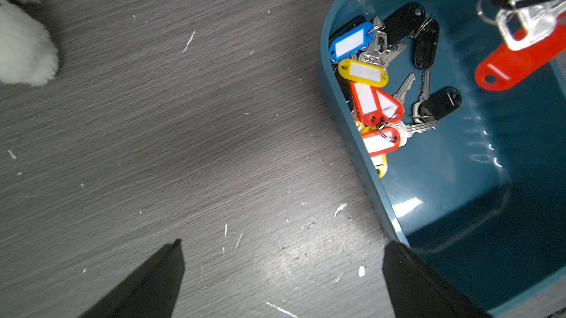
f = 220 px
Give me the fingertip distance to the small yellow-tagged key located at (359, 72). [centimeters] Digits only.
17.0
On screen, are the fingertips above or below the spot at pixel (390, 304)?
above
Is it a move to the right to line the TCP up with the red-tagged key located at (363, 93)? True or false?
true
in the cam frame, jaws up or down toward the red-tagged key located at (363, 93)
up
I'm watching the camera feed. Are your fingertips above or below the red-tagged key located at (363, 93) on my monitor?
below
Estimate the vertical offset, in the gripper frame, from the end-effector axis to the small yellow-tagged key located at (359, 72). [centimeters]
up 4.4
